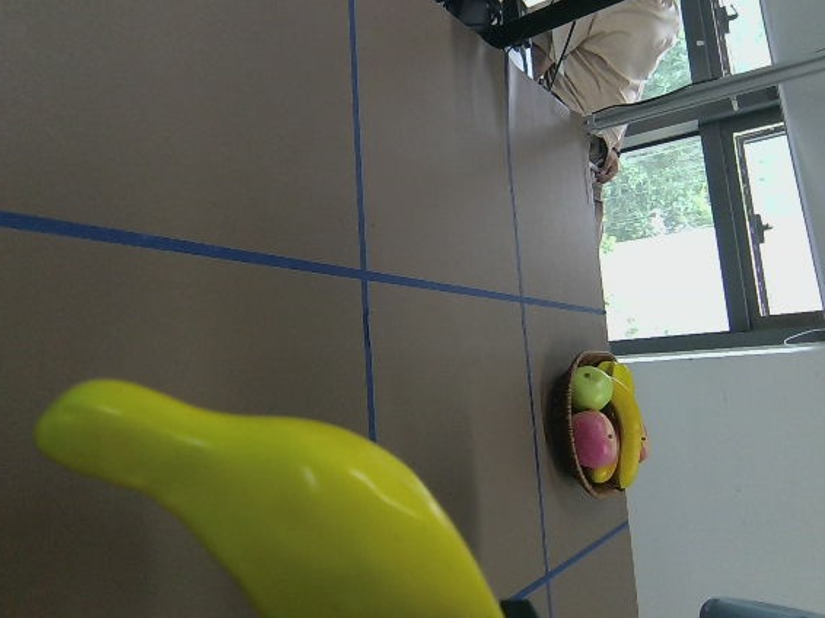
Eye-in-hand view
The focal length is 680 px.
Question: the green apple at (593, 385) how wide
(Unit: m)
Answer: 0.063 m

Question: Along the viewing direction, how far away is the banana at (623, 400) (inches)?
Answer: 44.0 in

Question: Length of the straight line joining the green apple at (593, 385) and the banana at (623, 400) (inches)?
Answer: 4.1 in

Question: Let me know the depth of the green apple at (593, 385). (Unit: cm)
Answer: 105.0 cm

